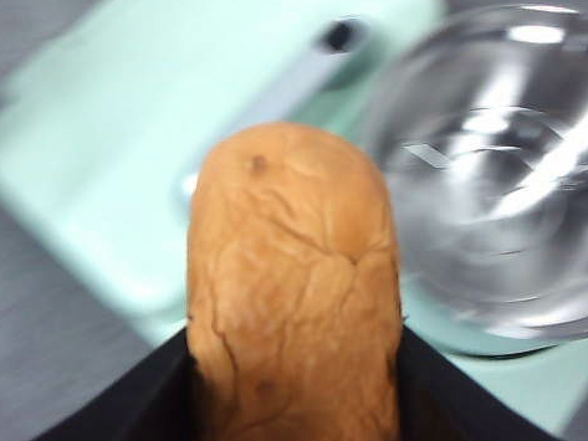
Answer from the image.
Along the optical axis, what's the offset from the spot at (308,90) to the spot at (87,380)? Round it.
The difference in camera distance, the spot at (87,380) minus the spot at (308,90), is 9 cm.
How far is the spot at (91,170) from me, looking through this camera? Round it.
In camera coordinates, the spot at (91,170) has a depth of 31 cm.
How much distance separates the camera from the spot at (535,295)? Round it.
Looking through the camera, the spot at (535,295) is about 25 cm away.
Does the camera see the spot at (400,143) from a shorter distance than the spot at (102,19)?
Yes
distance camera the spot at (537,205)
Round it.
From the viewpoint of this photo, the spot at (537,205) is 28 cm away.
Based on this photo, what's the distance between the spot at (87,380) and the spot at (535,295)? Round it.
The distance separating the spot at (87,380) and the spot at (535,295) is roughly 27 cm.
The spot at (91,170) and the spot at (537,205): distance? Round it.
The estimated distance from the spot at (537,205) to the spot at (91,170) is 24 cm.
